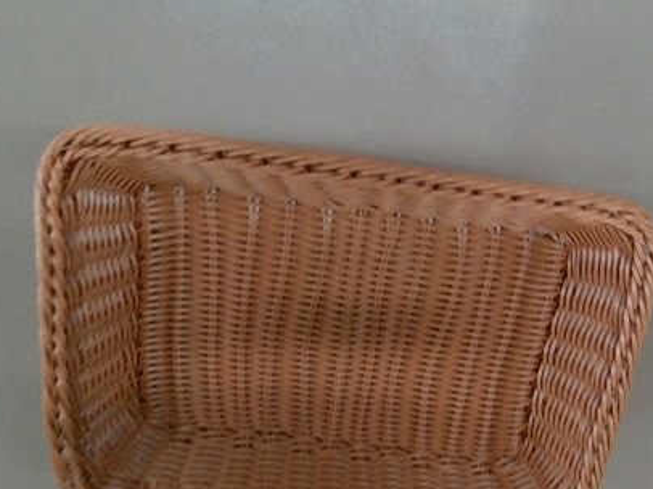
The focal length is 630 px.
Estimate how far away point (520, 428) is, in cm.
44.1
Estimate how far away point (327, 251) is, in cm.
39.6
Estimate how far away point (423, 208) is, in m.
0.374
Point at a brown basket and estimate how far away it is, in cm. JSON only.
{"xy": [298, 341], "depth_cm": 41.7}
